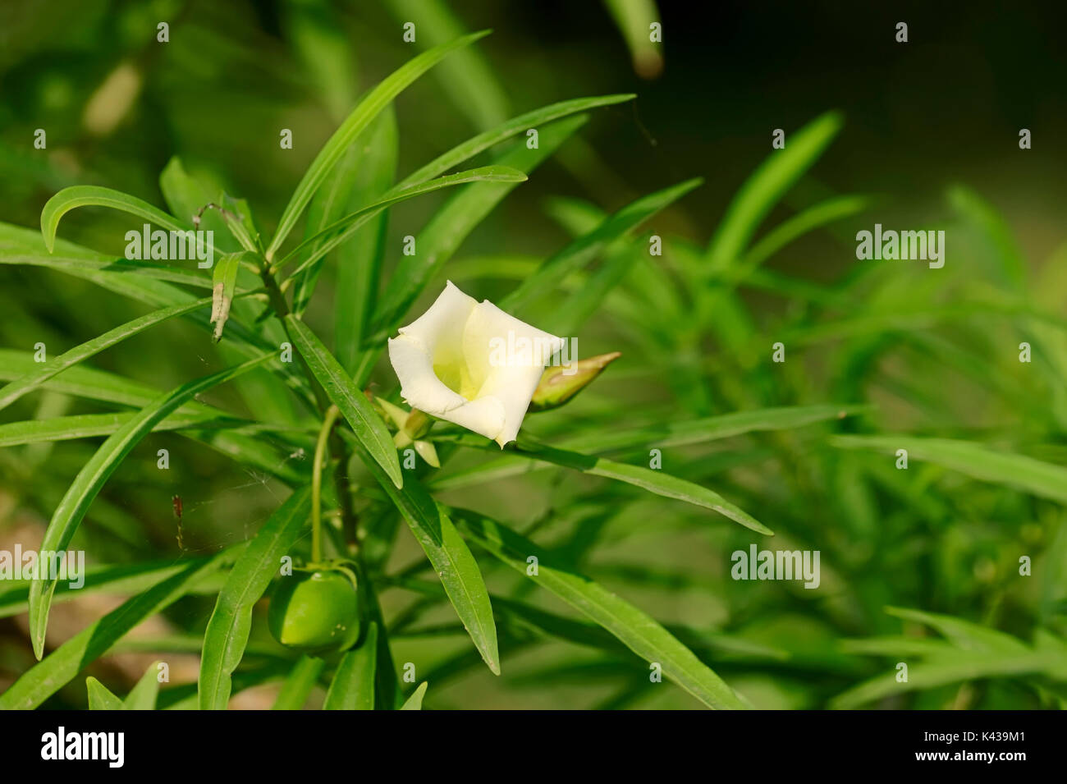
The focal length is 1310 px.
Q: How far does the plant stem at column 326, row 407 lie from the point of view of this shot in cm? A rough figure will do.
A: 41 cm
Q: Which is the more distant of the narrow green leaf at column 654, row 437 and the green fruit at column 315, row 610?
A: The narrow green leaf
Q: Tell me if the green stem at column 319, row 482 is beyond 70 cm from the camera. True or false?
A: False
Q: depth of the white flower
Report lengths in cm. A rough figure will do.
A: 38 cm
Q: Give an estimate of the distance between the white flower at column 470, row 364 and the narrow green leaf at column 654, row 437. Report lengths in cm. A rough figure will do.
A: 8 cm
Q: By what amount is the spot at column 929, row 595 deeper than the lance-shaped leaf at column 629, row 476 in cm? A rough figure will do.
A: 20 cm
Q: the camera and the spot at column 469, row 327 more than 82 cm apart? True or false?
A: False
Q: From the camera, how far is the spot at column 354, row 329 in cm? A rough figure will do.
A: 45 cm
